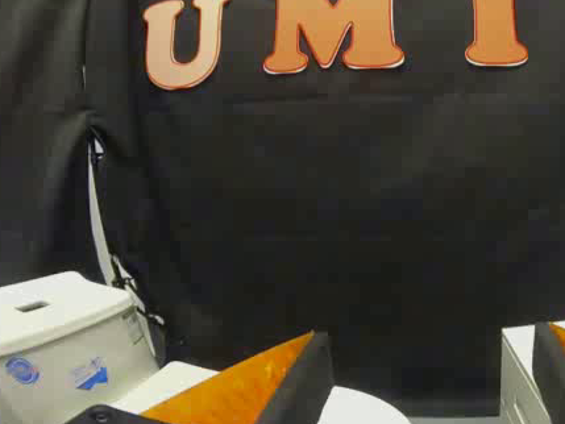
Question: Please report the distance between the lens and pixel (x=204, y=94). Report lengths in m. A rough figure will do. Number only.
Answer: 1.30

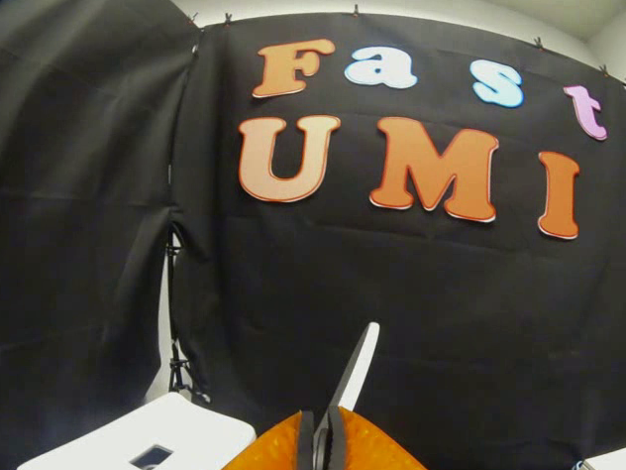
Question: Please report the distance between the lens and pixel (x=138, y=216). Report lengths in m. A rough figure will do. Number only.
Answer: 1.06

